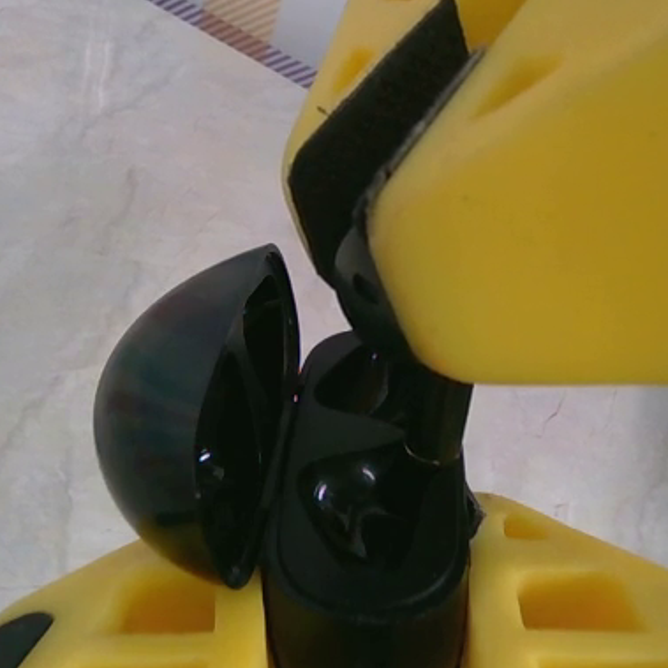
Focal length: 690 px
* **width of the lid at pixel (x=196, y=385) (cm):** 2.0
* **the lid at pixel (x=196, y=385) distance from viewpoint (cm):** 6.4
